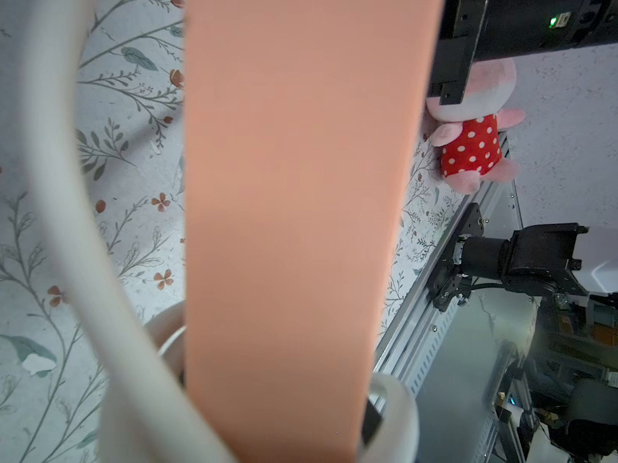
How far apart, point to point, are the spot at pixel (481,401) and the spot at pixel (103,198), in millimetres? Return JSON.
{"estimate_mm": 780}
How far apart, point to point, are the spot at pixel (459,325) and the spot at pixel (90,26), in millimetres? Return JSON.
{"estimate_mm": 625}
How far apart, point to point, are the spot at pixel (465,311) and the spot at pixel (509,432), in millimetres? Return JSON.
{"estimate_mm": 405}
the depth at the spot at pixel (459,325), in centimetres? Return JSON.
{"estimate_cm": 52.6}
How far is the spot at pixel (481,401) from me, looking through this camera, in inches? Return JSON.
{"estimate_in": 24.7}
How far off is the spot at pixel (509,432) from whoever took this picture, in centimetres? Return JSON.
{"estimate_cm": 71.3}
